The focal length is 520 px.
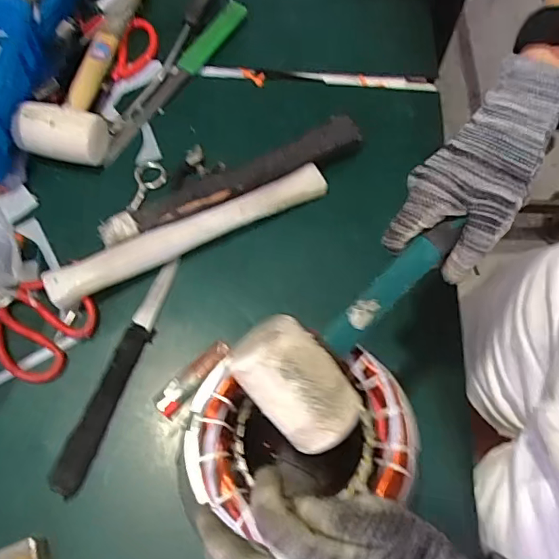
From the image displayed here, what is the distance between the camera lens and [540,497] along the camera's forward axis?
0.442m

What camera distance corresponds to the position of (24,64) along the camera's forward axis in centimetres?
56.2

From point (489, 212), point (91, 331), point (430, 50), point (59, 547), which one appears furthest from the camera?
point (430, 50)

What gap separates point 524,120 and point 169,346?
35.6 centimetres

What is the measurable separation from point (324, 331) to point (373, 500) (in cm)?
25.1

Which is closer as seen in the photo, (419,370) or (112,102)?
(419,370)

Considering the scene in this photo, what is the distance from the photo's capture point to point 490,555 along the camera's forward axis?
33.3 cm

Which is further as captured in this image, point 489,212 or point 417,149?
point 417,149

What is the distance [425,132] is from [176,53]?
311 mm

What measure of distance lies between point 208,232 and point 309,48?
34.1cm

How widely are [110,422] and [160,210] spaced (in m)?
0.214

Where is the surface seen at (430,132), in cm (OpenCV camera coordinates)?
(17.2, -16.7, 59.2)

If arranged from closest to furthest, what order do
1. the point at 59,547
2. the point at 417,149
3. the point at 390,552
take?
the point at 390,552
the point at 59,547
the point at 417,149

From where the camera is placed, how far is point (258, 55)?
70.3 centimetres

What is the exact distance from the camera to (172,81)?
618 mm

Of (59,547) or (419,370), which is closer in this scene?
(59,547)

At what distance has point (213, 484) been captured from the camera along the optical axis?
30.3cm

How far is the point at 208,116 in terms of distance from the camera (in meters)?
0.594

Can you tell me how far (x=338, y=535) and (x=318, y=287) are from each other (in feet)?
0.958

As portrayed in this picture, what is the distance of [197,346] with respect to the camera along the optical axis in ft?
1.674

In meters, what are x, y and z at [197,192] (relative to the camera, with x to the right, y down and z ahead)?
(-0.086, -0.090, 0.540)

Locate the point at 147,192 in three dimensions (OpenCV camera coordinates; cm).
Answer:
(-14.3, -9.4, 56.4)

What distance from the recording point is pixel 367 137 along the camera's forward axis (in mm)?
575
